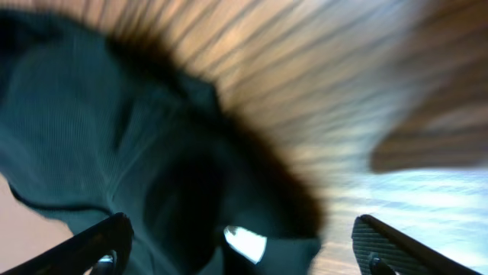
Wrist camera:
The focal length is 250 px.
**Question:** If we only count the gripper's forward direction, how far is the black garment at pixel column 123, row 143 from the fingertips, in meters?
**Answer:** 0.048 m.

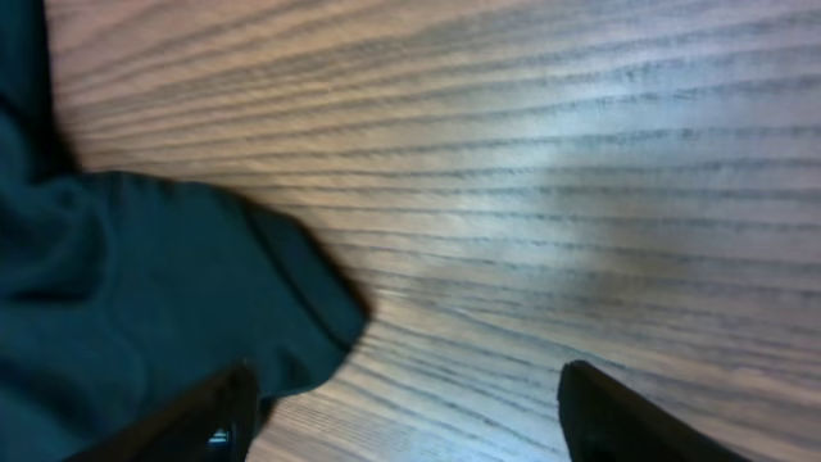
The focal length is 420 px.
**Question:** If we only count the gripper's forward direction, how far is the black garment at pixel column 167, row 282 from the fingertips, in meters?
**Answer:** 0.100 m.

